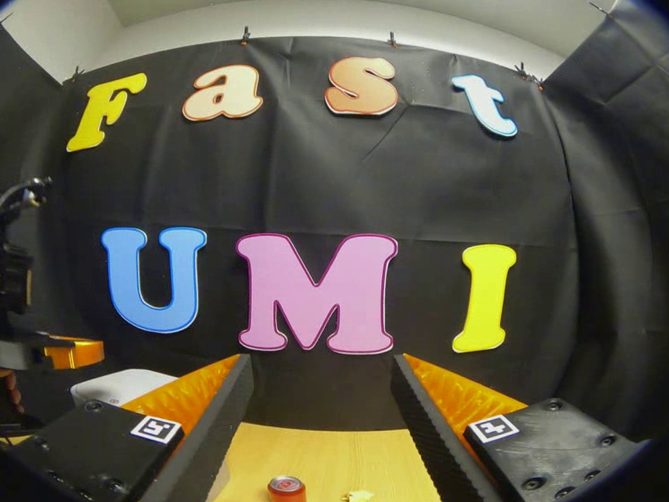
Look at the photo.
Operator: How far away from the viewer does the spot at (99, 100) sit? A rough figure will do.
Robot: 0.56 m.
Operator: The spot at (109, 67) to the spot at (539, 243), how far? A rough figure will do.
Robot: 1.58 m.
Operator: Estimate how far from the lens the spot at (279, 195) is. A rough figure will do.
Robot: 0.63 m.
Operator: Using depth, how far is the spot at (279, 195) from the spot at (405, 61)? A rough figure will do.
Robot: 0.65 m.
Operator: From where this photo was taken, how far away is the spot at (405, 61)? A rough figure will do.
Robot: 0.70 m.
